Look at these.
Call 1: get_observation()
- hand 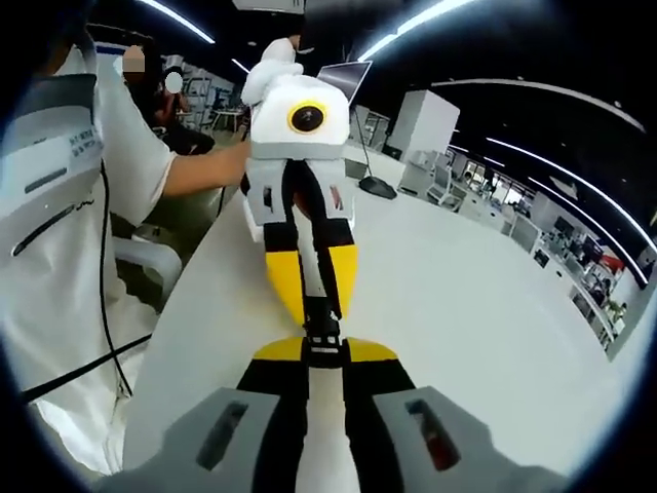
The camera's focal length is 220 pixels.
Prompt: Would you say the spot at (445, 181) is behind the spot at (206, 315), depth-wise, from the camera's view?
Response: yes

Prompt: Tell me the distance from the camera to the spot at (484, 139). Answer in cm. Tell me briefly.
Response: The scene depth at the spot at (484, 139) is 414cm.

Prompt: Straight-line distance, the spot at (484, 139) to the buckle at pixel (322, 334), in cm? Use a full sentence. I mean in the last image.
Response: The real-world distance between the spot at (484, 139) and the buckle at pixel (322, 334) is approximately 650cm.

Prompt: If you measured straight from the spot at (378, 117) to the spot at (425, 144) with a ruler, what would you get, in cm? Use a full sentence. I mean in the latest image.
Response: The spot at (378, 117) and the spot at (425, 144) sit about 158cm from each other.

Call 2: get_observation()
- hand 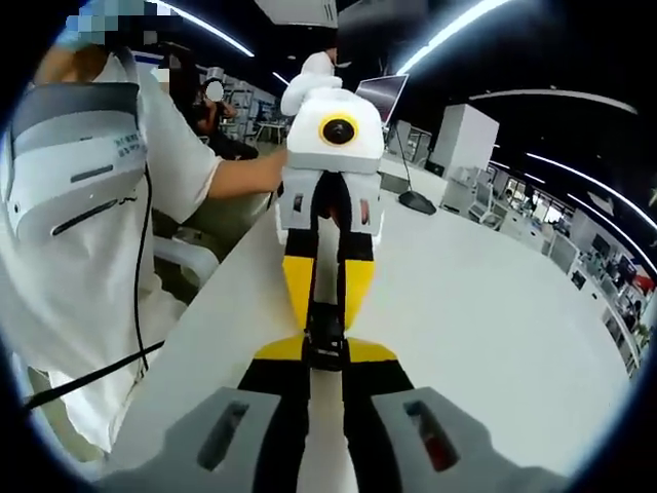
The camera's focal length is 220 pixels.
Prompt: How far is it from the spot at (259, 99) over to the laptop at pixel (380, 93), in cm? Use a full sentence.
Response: The actual distance between the spot at (259, 99) and the laptop at pixel (380, 93) is close to 571cm.

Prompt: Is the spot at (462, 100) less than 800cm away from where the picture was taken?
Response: yes

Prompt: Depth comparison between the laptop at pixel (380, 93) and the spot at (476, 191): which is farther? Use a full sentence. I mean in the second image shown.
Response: Between the laptop at pixel (380, 93) and the spot at (476, 191), the greater distance from the camera belongs to the spot at (476, 191).

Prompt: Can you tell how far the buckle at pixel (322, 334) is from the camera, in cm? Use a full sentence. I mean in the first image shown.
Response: The distance from the camera to the buckle at pixel (322, 334) is 12cm.

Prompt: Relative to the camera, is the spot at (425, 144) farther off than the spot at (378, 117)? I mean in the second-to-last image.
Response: no

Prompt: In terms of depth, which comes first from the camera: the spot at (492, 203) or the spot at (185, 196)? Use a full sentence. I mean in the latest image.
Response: For the spot at (492, 203) versus the spot at (185, 196), closer to the camera is the spot at (185, 196).

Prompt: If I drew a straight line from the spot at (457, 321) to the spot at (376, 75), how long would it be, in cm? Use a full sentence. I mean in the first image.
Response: Taking depth into account, the spot at (457, 321) and the spot at (376, 75) are 593cm apart.

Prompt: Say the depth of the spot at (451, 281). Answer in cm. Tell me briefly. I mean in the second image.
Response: The spot at (451, 281) sits 24cm from the camera.

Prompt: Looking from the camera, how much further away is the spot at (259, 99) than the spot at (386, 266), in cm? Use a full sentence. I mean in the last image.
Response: The range offset of the spot at (259, 99) beyond the spot at (386, 266) is 454cm.

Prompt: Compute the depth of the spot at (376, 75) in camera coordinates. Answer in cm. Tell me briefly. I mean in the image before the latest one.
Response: The scene depth at the spot at (376, 75) is 410cm.

